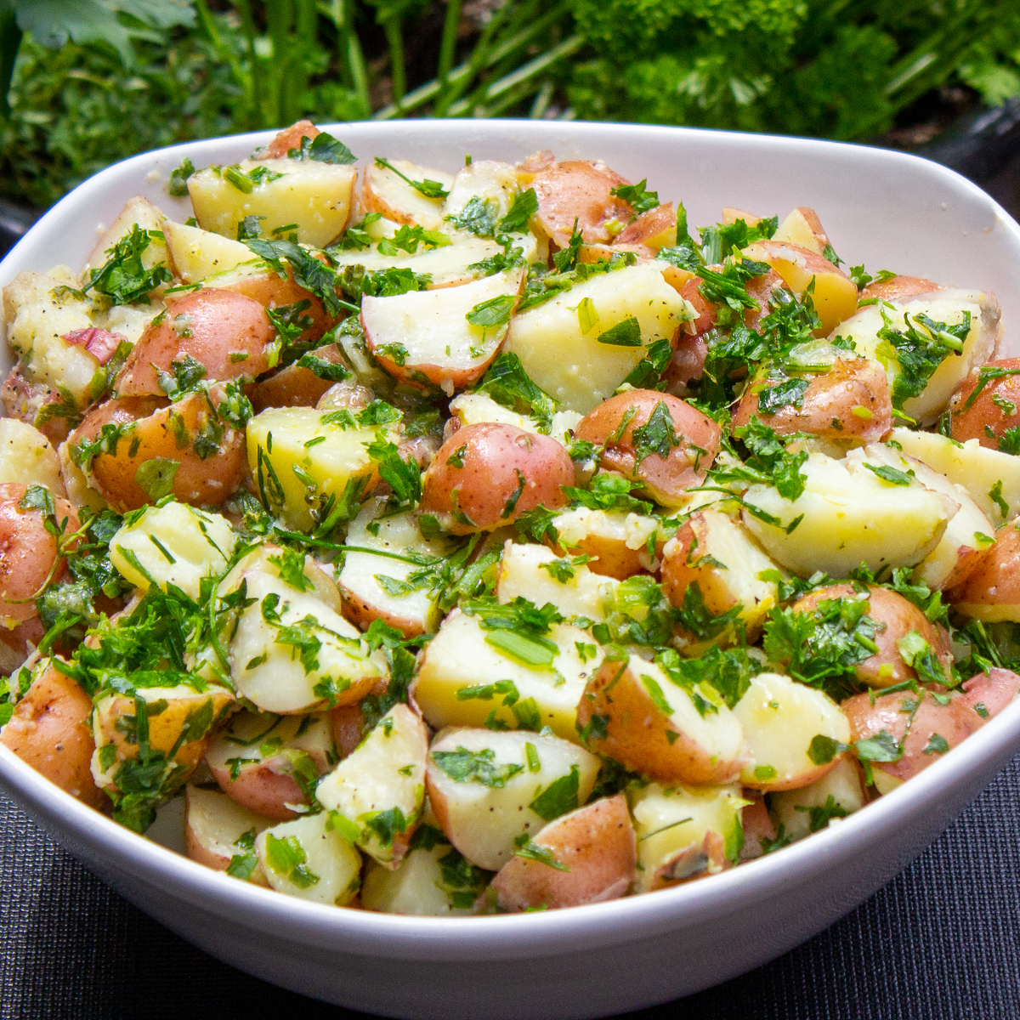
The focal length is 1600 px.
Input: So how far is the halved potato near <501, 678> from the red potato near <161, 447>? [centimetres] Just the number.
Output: 10.4
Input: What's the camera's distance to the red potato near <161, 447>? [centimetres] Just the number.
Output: 38.4
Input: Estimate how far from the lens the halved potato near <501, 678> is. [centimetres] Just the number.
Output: 34.6
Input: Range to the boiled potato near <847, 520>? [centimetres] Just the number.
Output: 36.7
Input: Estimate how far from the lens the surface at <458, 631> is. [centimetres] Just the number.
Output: 35.4
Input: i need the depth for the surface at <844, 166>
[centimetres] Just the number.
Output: 48.5
